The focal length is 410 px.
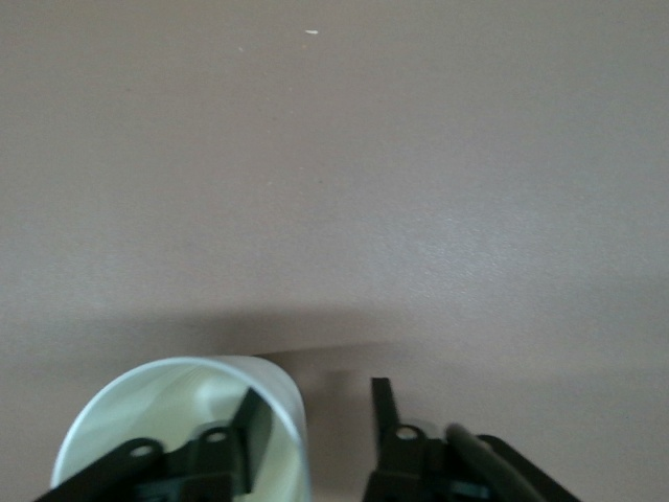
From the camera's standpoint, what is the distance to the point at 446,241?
199 millimetres

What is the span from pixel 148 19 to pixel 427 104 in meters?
0.16

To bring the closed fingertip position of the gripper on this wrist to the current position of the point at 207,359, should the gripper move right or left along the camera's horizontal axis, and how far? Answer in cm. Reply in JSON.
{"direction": "left", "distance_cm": 3.8}

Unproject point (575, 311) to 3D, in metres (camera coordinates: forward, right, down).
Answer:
(0.193, 0.115, 0.028)

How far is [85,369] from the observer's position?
7.85 inches

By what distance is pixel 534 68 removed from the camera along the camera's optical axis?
0.21 meters

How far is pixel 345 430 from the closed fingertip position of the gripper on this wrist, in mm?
40

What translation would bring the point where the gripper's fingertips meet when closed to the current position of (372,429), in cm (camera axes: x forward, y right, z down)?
(2.8, 2.8, 2.4)

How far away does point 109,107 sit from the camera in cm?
21.3

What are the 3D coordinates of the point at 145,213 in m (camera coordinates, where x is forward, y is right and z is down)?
(0.207, -0.098, -0.020)

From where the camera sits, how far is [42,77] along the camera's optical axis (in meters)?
0.22

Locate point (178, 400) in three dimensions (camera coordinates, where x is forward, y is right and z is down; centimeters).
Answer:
(18.2, -7.2, 6.7)

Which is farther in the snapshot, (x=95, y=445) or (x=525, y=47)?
(x=525, y=47)

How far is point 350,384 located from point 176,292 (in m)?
0.10

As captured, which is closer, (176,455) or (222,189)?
(176,455)

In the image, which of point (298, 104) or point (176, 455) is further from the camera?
point (298, 104)

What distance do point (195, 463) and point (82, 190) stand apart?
0.550ft

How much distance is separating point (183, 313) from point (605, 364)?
0.20 m

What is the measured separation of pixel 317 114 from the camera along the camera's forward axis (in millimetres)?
208

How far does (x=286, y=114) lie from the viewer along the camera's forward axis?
209mm

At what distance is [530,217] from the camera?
7.82 inches

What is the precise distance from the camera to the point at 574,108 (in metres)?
0.20

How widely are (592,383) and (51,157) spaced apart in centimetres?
29.5

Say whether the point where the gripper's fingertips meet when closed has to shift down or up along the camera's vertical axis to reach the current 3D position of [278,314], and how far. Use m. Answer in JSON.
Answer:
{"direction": "up", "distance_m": 0.030}
